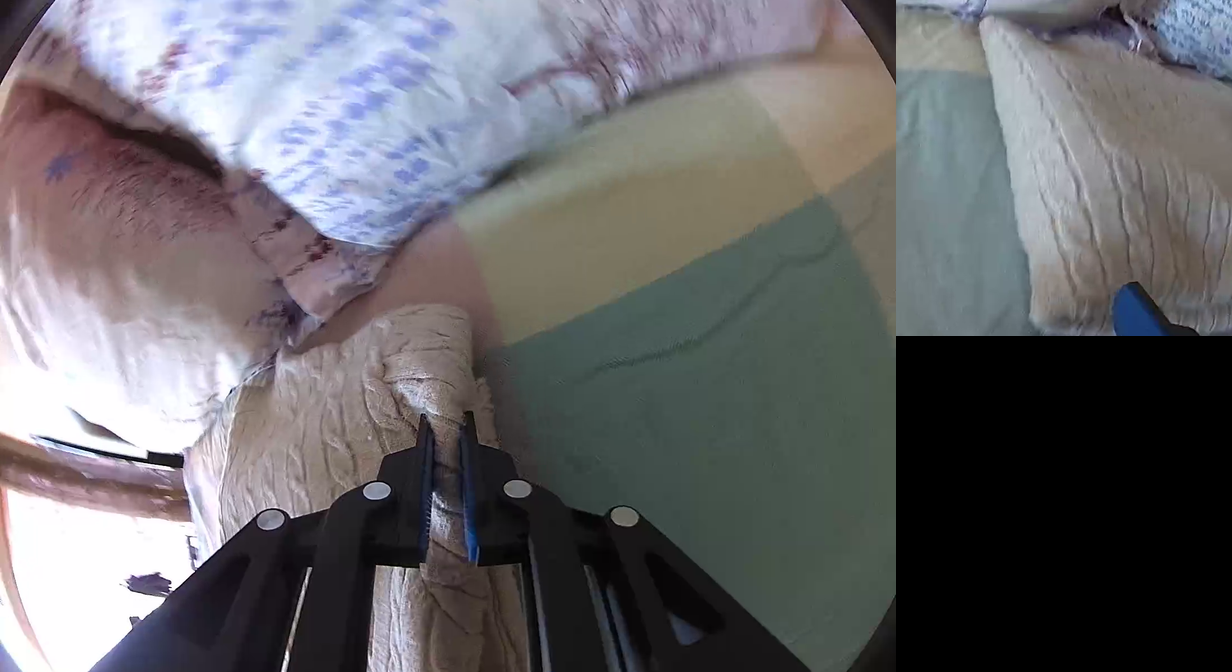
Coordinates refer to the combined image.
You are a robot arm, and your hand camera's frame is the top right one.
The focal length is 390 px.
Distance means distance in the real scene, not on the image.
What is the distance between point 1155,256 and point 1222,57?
1.023 feet

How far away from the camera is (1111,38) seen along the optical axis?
372 millimetres

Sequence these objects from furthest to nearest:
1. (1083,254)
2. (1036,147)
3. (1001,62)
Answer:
1. (1001,62)
2. (1036,147)
3. (1083,254)

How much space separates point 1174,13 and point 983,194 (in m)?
0.289

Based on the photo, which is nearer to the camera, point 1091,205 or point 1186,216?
point 1091,205

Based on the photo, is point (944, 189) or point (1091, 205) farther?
point (944, 189)

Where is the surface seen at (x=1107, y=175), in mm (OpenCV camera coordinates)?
(19, 3, 172)

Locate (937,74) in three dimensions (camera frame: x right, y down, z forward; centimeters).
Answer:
(-8.4, -6.5, 25.3)

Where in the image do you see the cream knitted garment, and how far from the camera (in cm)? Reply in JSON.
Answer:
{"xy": [1159, 173], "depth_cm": 18.7}

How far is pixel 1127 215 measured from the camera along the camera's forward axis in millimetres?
167

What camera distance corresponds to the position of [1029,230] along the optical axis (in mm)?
164

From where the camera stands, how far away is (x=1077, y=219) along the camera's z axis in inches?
6.28

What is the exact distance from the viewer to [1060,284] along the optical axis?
14.8 centimetres

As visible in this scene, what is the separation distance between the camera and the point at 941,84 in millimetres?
249

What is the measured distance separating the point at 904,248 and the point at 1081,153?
94 mm

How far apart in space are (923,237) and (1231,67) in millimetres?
381

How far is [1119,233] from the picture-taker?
16.3 centimetres

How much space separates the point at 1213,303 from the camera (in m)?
0.194
